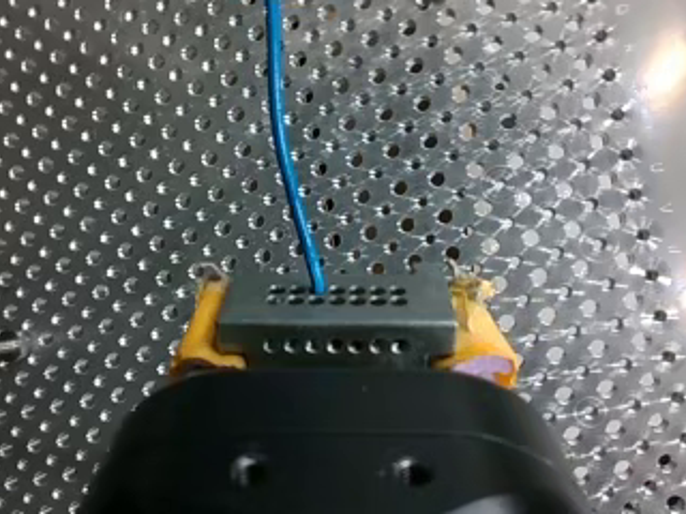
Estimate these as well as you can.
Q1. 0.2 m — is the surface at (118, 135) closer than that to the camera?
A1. No

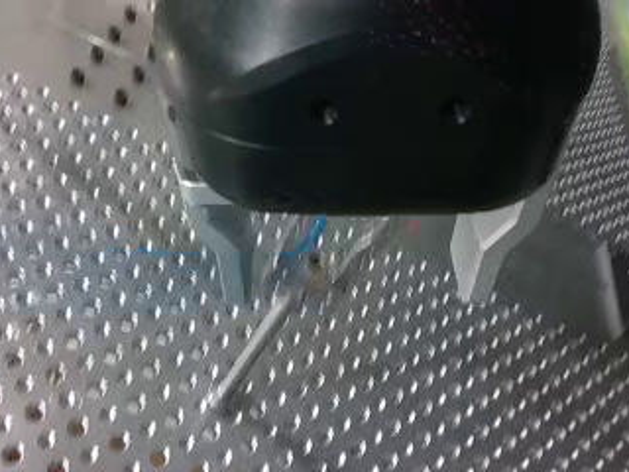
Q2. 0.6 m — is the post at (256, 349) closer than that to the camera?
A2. Yes

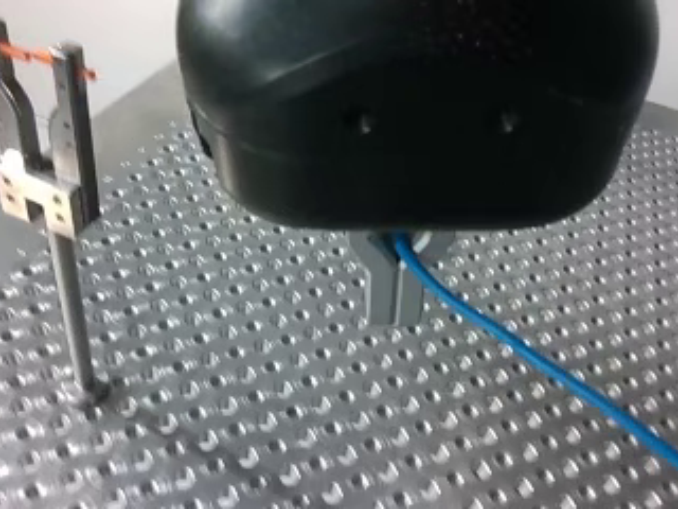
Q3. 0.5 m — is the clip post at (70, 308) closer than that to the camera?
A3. Yes

